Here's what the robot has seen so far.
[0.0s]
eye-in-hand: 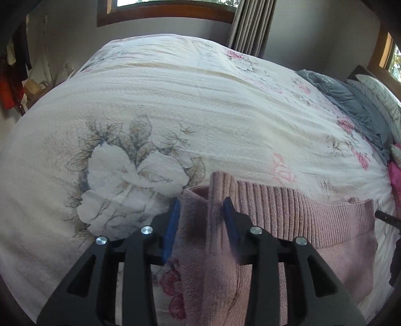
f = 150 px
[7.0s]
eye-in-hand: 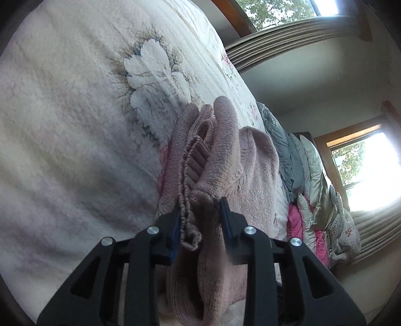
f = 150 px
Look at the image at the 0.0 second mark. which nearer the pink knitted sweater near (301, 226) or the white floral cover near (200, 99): pink knitted sweater
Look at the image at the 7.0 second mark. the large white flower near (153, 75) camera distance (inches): 6
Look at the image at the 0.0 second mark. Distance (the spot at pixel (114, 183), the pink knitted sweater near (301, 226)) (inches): 8
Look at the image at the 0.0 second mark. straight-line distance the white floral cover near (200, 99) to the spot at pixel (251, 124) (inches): 4
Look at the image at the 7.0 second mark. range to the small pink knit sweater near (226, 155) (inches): 5
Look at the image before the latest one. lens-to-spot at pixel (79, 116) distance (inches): 7
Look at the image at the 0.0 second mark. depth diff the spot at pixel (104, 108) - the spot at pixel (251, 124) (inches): -2
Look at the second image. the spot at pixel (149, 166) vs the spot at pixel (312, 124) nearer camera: spot at pixel (149, 166)
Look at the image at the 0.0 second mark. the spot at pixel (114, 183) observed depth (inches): 6
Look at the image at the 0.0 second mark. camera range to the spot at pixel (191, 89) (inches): 11
